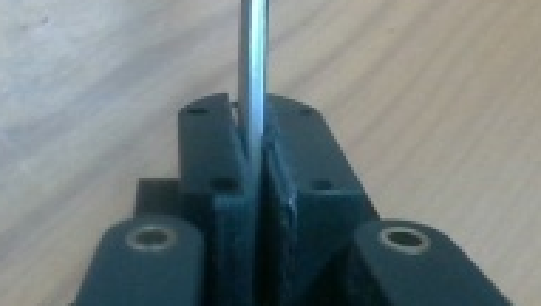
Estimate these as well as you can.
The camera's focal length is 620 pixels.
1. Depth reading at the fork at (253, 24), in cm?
10.4 cm
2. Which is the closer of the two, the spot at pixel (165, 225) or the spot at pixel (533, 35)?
the spot at pixel (165, 225)
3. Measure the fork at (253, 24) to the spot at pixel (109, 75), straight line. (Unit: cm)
3.2 cm
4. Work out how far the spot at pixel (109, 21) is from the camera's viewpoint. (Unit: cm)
12.0 cm
